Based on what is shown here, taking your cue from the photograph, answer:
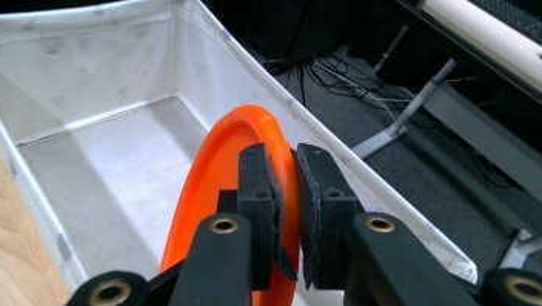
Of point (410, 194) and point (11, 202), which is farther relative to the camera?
point (410, 194)

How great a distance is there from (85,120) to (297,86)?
1464mm

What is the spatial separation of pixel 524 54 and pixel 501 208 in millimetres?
994

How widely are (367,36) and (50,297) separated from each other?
6.880ft

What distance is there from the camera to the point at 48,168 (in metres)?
0.431

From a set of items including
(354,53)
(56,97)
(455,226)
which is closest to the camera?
(56,97)

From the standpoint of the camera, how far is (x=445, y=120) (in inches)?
62.22

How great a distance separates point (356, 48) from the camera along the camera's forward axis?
215.2cm

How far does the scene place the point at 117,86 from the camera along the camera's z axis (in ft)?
1.595

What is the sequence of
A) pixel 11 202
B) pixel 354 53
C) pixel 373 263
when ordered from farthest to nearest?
pixel 354 53 > pixel 11 202 > pixel 373 263

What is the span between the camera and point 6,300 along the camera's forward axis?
336 millimetres

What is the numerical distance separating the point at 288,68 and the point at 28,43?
1.569 meters

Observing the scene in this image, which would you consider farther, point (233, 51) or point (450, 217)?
point (450, 217)

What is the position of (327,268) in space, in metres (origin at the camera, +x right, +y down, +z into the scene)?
(0.013, 0.028, 0.082)

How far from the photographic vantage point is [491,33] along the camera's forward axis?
1071mm

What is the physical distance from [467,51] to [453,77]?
703 millimetres

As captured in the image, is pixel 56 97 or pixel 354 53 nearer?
pixel 56 97

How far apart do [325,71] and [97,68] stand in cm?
172.1

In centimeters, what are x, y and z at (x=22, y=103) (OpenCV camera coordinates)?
(-31.1, -6.2, 39.8)

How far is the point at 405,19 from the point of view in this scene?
0.979 metres

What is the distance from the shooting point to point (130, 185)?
454 mm

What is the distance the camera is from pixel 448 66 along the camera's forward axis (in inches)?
58.15

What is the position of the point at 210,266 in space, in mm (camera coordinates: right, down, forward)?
(-11, 20, 60)
